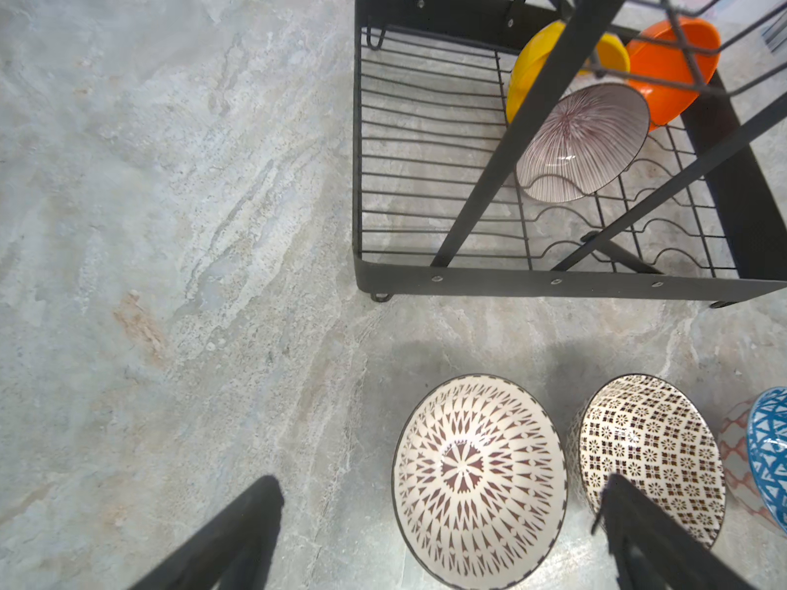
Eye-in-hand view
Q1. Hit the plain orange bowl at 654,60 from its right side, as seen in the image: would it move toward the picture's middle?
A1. Yes.

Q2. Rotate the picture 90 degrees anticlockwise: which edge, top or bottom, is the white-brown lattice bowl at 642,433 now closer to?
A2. Top.

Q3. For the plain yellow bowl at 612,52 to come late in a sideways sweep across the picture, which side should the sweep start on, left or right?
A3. Left.

